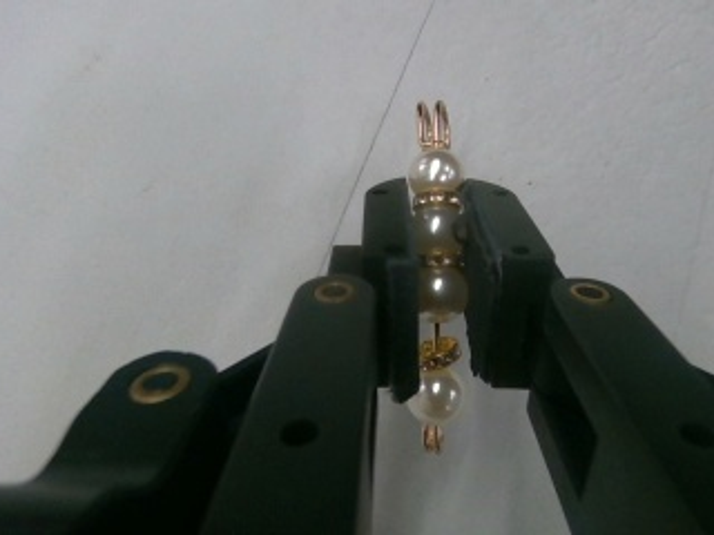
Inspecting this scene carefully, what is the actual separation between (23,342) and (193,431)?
93 mm

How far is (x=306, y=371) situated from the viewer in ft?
0.211

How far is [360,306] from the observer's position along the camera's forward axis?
0.254 ft

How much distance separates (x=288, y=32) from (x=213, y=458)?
0.410 ft

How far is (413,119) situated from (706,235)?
0.086 metres

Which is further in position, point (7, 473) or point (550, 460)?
point (7, 473)

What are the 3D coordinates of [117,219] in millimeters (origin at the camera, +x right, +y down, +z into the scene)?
(-63, -13, 134)

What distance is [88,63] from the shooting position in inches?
5.80

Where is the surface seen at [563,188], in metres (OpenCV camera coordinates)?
(0.057, -0.022, 0.128)

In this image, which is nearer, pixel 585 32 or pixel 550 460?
pixel 550 460

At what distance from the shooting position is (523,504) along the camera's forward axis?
109 mm

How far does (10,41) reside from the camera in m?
0.151

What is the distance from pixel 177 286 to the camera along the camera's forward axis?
128mm

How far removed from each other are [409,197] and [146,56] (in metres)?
0.096

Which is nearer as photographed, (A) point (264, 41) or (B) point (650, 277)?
(B) point (650, 277)

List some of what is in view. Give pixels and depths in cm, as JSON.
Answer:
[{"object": "pearl earring", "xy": [436, 257], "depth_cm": 9.8}]

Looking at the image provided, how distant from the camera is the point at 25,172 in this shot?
0.457 feet

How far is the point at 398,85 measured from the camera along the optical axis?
13.9cm
